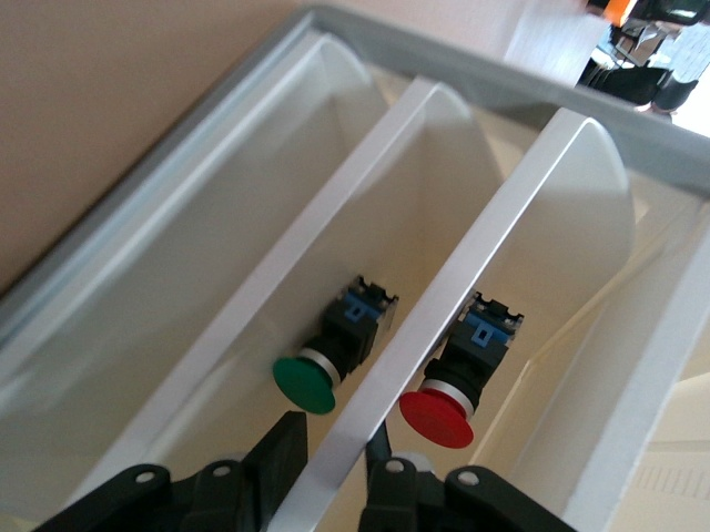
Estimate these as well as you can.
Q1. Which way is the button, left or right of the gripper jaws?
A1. The button? right.

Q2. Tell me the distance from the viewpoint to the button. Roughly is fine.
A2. The camera is 19 centimeters from the button.

